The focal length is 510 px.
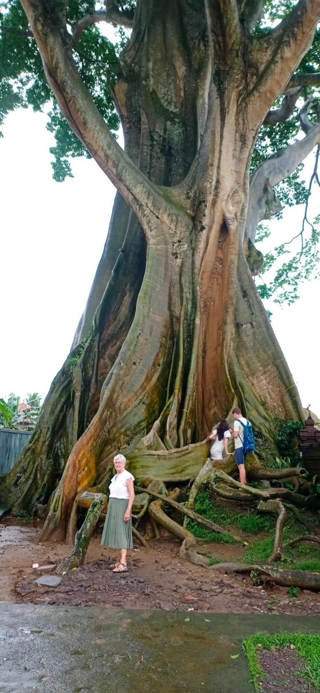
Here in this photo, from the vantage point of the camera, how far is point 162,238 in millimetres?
8766

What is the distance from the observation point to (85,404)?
8898 mm

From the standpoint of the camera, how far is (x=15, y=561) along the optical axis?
17.2 feet

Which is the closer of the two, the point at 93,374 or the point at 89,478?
the point at 89,478

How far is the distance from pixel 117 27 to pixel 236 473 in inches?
438

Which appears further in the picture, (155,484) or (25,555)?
(155,484)

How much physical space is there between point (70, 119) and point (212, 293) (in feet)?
12.6

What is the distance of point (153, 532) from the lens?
6078 mm

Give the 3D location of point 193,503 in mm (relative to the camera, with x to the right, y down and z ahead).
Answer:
(394, 1869, 6113)

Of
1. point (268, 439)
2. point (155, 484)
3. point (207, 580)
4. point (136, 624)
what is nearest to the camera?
point (136, 624)

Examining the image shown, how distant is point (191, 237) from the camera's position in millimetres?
8859

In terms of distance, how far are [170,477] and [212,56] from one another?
741 centimetres

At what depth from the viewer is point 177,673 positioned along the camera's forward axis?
271 cm

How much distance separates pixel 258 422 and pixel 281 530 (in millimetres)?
2728

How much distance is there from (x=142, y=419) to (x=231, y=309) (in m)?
2.55

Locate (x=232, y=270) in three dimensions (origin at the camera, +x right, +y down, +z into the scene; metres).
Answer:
(1.27, -1.32, 8.91)

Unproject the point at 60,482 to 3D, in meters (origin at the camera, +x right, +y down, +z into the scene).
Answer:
(-1.31, 1.79, 6.73)

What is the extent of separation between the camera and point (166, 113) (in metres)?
10.7

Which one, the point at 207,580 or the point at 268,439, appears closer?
the point at 207,580

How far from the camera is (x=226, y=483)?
641cm

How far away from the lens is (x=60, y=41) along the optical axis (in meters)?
8.38

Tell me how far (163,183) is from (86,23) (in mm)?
4228

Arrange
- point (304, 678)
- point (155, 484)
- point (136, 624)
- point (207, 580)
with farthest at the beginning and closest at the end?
point (155, 484), point (207, 580), point (136, 624), point (304, 678)
